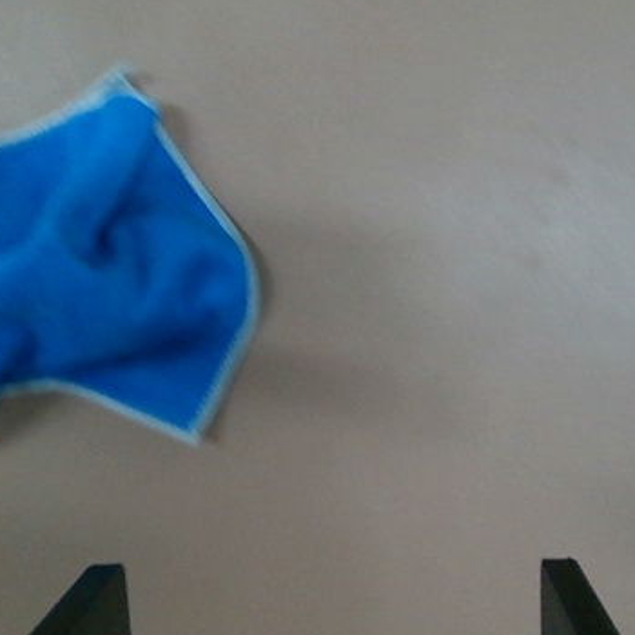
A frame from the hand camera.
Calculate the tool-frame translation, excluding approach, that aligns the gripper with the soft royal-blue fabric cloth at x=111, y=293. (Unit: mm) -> Go 121 millimeters to the left and 49 millimeters up.
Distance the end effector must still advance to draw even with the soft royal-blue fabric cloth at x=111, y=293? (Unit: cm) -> Estimated 18.8 centimeters.
